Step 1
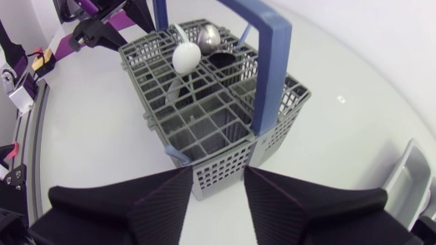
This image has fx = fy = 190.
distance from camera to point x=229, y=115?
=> 16.7 cm
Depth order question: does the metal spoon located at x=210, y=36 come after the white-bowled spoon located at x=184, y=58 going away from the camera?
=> Yes
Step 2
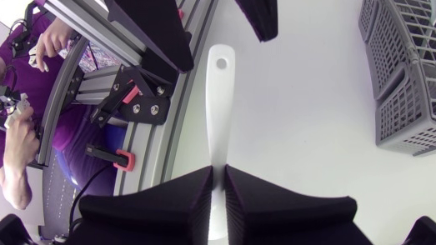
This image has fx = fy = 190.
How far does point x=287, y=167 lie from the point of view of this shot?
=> 21.1 cm
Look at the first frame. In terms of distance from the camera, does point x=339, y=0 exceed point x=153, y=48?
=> Yes
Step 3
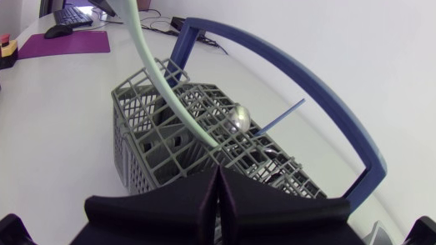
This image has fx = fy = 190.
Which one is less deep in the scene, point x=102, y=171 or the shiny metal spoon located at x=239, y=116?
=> The shiny metal spoon located at x=239, y=116
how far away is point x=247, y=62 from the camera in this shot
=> 81.5 cm
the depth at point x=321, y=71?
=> 56.1 cm
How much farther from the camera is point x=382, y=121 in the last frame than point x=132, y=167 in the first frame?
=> 16.0 cm
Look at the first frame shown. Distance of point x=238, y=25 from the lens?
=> 51.5 cm
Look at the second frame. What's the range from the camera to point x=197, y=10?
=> 30.4 cm
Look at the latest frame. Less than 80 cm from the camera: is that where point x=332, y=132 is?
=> Yes
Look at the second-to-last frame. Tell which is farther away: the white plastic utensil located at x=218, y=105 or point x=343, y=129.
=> Point x=343, y=129
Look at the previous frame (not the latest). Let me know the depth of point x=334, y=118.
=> 20.3 cm
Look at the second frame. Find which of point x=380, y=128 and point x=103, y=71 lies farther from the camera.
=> Point x=103, y=71
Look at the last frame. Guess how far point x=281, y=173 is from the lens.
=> 17.3 cm
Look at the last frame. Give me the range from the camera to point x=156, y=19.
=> 105.3 cm
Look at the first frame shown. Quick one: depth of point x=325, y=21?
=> 51.9 cm
